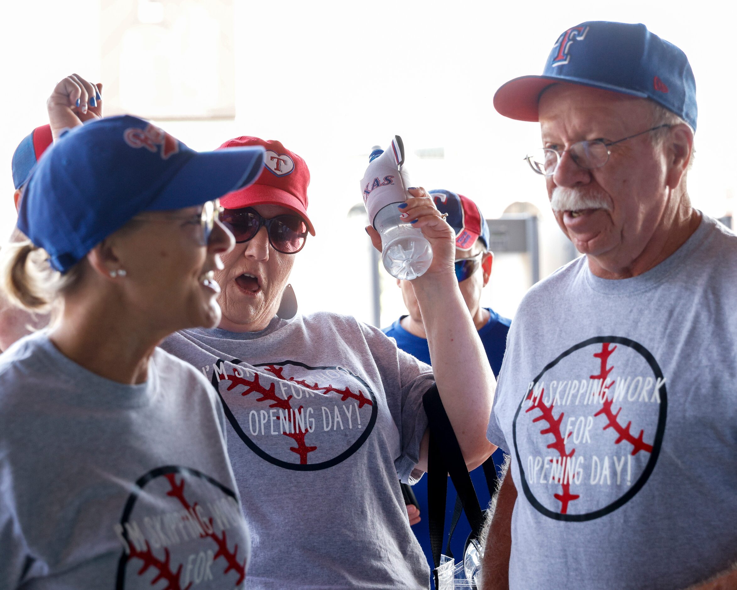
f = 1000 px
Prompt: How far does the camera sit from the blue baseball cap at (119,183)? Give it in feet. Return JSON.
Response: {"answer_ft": 3.1}

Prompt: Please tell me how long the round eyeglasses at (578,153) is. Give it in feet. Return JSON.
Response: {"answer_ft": 0.6}

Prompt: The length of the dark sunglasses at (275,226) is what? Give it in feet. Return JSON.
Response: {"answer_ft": 0.4}

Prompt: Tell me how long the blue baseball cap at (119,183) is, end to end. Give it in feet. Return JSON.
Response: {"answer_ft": 0.8}

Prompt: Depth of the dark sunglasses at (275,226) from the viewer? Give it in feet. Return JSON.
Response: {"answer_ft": 4.5}

